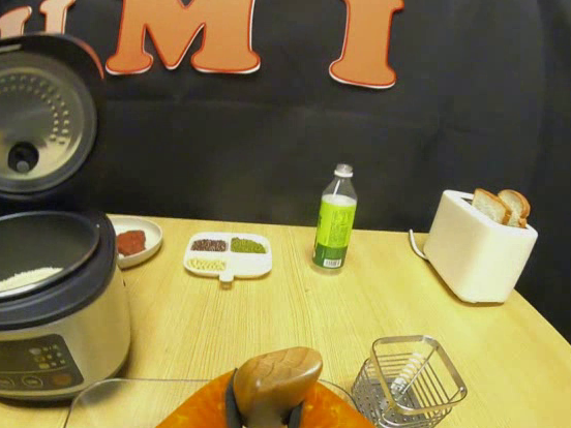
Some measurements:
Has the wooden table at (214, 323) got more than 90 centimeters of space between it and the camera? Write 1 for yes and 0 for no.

0

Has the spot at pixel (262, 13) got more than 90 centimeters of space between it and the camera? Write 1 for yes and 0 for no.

0

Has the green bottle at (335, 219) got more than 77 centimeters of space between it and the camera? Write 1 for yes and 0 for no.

0

